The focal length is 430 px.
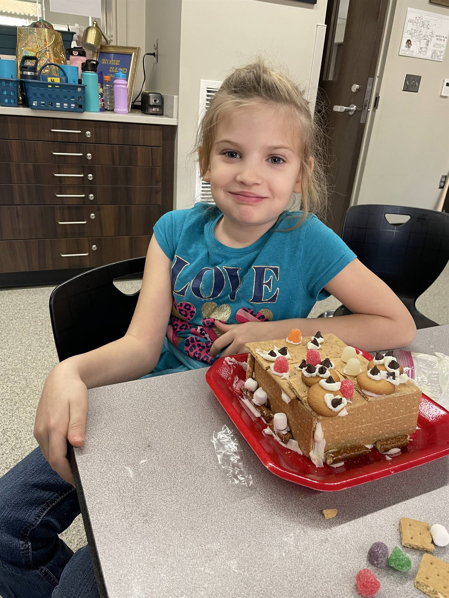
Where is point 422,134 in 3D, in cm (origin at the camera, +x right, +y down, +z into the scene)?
(156, -130, 342)

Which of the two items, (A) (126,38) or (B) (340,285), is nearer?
(B) (340,285)

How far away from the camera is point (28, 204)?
2309mm

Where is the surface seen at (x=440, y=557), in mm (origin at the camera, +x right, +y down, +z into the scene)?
(210, 252, 422)

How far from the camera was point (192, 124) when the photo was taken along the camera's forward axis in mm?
2422

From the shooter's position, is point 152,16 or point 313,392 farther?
point 152,16

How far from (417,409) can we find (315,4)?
8.43ft

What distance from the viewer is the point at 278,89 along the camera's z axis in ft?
2.63

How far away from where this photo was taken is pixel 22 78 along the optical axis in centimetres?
211

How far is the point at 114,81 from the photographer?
2.39 m

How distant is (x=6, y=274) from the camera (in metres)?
2.46

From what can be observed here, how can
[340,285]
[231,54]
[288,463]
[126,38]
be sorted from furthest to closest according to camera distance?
[126,38]
[231,54]
[340,285]
[288,463]

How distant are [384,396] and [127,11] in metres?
3.14

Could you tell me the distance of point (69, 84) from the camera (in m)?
2.11

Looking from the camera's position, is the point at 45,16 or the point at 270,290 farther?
the point at 45,16

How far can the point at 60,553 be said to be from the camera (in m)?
0.78

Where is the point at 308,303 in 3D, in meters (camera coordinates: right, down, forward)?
(0.18, 0.01, 0.95)

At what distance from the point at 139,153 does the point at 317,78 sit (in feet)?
3.75

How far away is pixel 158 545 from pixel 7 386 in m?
1.52

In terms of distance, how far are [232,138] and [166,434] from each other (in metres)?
0.53

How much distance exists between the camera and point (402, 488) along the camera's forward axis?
0.50 meters

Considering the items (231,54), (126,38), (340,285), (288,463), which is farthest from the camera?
(126,38)

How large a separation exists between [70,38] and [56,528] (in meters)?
2.73
